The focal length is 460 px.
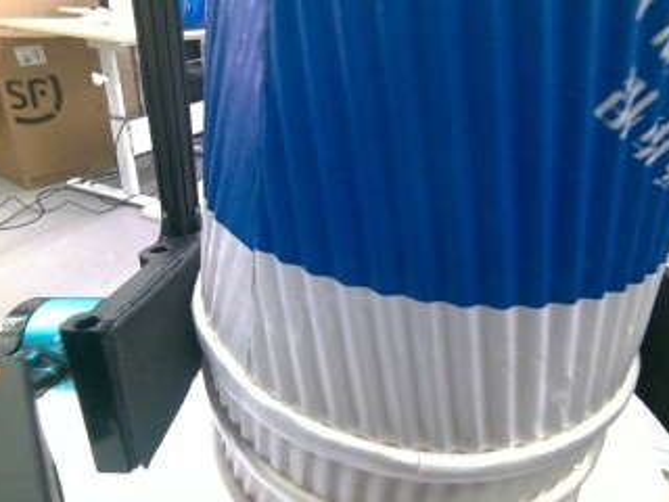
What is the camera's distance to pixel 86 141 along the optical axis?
227.4 cm

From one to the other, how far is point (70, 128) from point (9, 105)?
9.76 inches

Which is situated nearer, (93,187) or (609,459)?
(609,459)

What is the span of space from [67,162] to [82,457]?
2.261 metres

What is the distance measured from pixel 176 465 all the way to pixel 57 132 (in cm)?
227.0

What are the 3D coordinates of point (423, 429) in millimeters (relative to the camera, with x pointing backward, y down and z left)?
(-52, 21, -10)

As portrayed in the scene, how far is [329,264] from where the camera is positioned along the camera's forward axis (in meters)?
0.047

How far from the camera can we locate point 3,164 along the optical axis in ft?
7.269

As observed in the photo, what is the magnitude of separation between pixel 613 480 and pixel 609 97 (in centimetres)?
42.2

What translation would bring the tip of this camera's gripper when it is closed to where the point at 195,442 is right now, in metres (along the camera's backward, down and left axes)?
(-0.256, 0.146, 0.127)

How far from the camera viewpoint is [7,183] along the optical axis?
2.237 metres

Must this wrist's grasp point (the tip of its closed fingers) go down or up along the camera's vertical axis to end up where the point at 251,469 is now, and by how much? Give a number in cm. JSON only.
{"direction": "down", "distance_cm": 2.3}

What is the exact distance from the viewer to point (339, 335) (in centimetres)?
5.0

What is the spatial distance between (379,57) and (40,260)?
6.392 ft

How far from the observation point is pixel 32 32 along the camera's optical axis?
1.958m

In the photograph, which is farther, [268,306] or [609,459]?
[609,459]

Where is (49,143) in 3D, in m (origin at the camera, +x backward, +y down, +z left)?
(-2.159, -0.498, 1.313)

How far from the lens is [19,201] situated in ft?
6.808

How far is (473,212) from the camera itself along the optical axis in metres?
0.043

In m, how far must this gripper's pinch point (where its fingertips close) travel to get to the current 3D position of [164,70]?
0.976

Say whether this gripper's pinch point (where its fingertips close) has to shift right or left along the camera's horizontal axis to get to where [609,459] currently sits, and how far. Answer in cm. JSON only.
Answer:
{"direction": "right", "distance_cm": 21.8}

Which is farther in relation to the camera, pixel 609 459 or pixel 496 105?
pixel 609 459

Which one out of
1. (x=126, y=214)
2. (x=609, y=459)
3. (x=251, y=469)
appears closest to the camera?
(x=251, y=469)

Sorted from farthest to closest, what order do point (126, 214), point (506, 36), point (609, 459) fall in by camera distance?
point (126, 214) → point (609, 459) → point (506, 36)

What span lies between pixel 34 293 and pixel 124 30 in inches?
39.53

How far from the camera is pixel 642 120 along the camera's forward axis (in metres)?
0.041

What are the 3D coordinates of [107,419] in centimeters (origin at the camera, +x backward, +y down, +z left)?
(-6.7, 2.4, 3.3)
